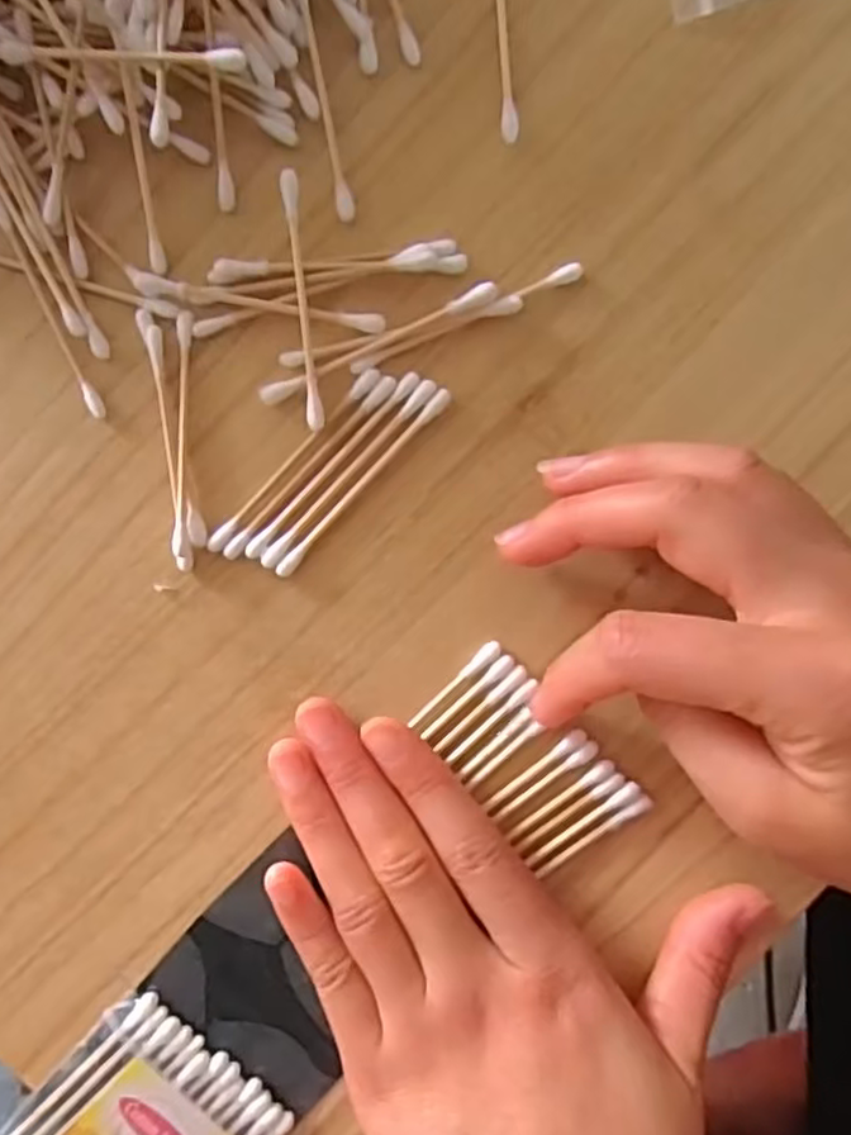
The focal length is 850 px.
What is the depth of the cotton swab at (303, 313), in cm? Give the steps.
Edges: (288, 168), (316, 431)
Real size ≈ 7.5 cm
Apparent size = √((316 − 288)² + (431 − 168)²) = 264 px
Distance from the camera = focal length × real size / apparent size = 850 × 7.5 / 264 = 24.1 cm
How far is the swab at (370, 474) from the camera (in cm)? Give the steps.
Edges: (448, 391), (278, 575)
Real size ≈ 7.2 cm
Apparent size = √((448 − 278)² + (575 − 391)²) = 251 px
Distance from the camera = focal length × real size / apparent size = 850 × 7.2 / 251 = 24.4 cm
